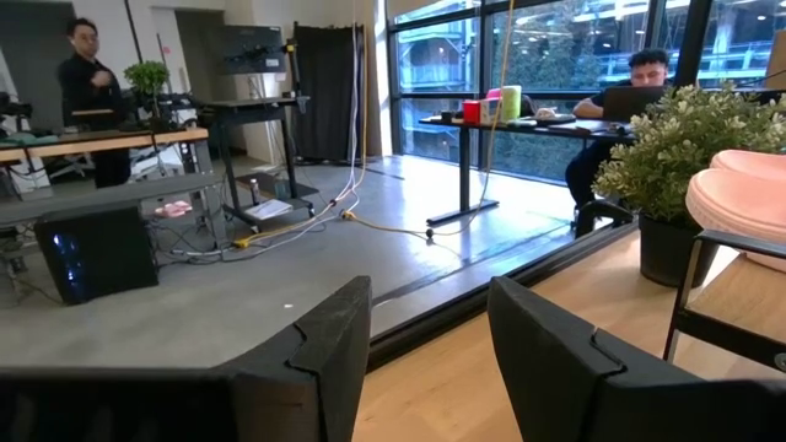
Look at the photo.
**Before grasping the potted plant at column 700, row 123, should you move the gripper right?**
yes

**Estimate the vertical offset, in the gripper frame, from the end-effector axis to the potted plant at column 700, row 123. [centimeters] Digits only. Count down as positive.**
-1.6

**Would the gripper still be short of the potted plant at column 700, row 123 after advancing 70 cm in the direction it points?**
no

